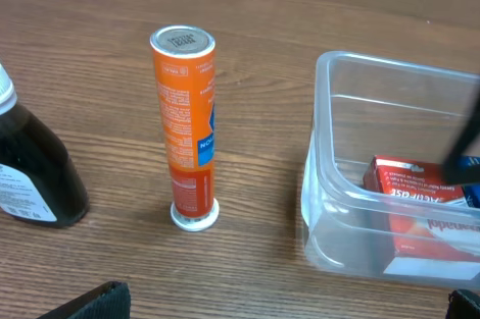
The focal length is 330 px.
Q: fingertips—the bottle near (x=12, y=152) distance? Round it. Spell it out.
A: seven inches
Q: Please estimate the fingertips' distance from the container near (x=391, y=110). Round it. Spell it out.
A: eight inches
